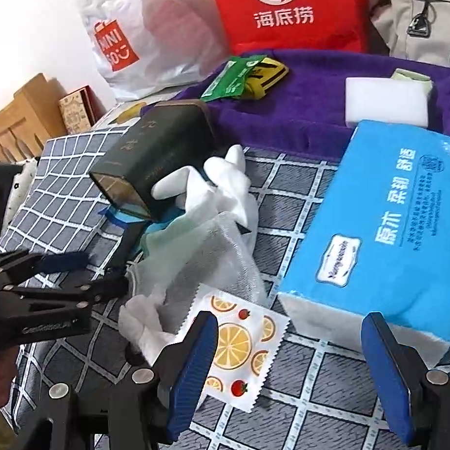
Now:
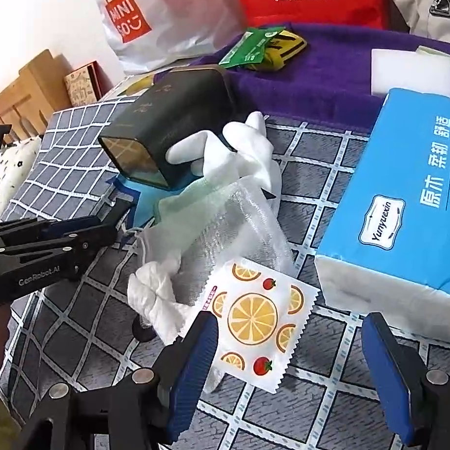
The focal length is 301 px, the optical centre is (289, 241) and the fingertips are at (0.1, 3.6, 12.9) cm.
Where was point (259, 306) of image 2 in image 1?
[235, 335]
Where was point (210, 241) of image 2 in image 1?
[191, 274]
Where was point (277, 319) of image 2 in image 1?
[251, 346]
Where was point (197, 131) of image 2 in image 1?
[180, 166]
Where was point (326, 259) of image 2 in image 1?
[286, 295]
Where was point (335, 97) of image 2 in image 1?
[307, 131]
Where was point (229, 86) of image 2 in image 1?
[210, 120]
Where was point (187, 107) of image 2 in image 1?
[171, 143]
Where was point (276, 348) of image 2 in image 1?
[251, 372]
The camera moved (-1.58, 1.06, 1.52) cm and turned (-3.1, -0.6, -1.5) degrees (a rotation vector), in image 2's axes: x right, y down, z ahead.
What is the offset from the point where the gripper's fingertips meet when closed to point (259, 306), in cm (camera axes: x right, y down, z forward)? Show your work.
In image 1: (235, 335)
Lens distortion: too large to triangulate
Depth ~ 16.2 cm
Right of the camera = (x - centre x) * depth / focal length = (259 - 289) * 16.2 / 301 = -1.6 cm
Down from the camera = (y - centre y) * depth / focal length = (306 - 241) * 16.2 / 301 = 3.5 cm
From the fingertips = (right, down, depth) - fingertips = (-1.6, 3.5, 16.2) - (0.1, 3.6, 12.9) = (-1.7, -0.1, 3.3) cm
Between the fingers? no
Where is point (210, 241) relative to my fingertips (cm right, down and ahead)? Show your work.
In image 1: (191, 274)
Lens distortion: too large to triangulate
Depth ~ 19.5 cm
Right of the camera ~ -5.3 cm
Down from the camera ~ 0.0 cm
From the fingertips = (right, down, depth) - fingertips = (-5.3, 0.0, 19.5) - (0.1, 3.6, 12.9) = (-5.4, -3.6, 6.6) cm
Between the fingers? no
